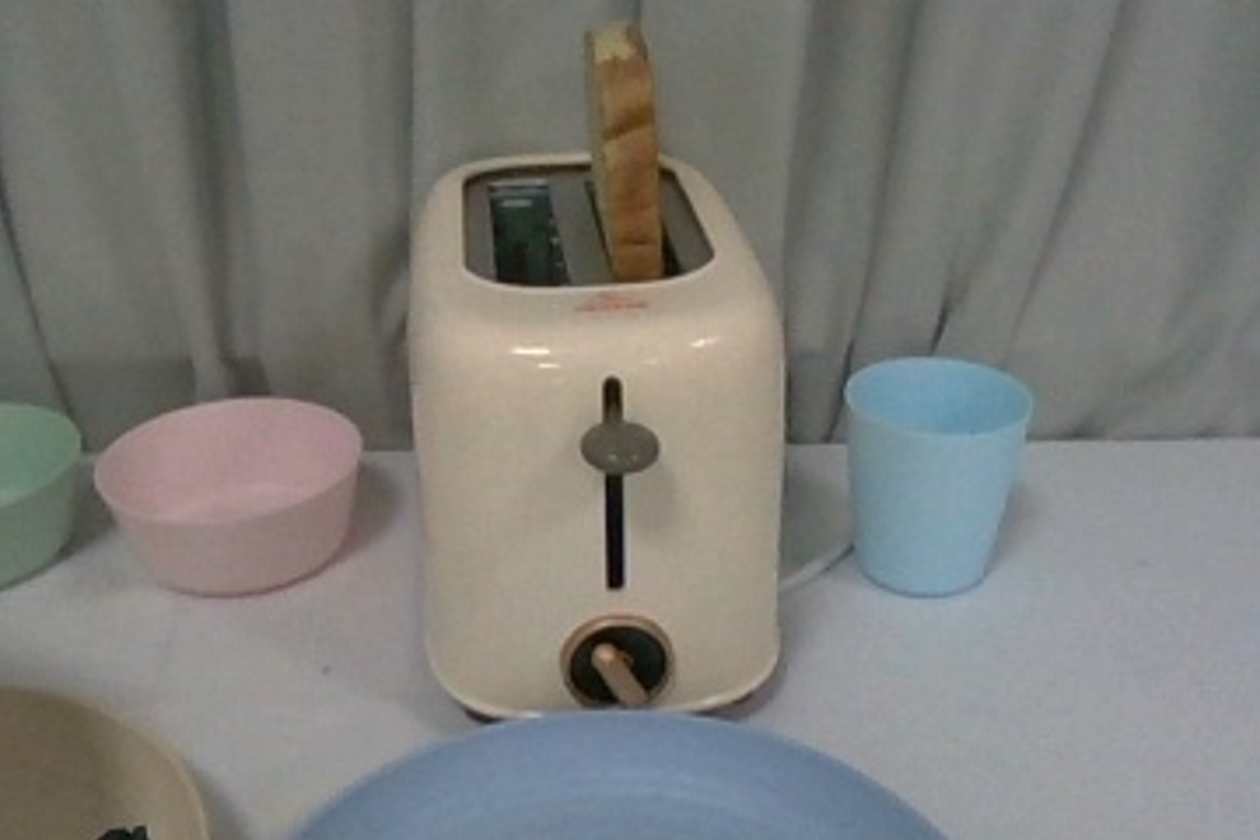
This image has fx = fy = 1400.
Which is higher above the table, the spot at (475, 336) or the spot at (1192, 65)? the spot at (1192, 65)
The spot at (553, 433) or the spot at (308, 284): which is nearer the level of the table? the spot at (308, 284)
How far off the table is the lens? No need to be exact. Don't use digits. thirty-three centimetres
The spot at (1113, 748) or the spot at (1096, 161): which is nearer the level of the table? the spot at (1113, 748)
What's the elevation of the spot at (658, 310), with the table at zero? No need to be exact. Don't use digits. sixteen centimetres
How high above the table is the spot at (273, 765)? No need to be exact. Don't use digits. zero centimetres
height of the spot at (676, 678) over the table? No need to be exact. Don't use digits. three centimetres
